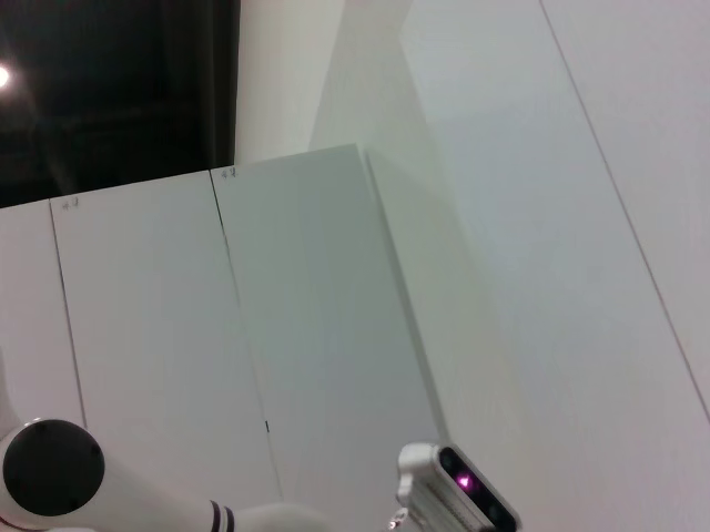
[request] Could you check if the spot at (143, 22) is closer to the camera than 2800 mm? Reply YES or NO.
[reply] NO
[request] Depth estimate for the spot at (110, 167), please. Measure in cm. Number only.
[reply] 499.9
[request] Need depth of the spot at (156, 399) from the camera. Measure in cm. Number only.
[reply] 141.7
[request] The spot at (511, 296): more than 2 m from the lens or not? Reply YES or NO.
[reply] NO
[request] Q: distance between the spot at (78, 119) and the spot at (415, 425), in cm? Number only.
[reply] 392.1
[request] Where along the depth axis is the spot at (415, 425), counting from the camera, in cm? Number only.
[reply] 141.1
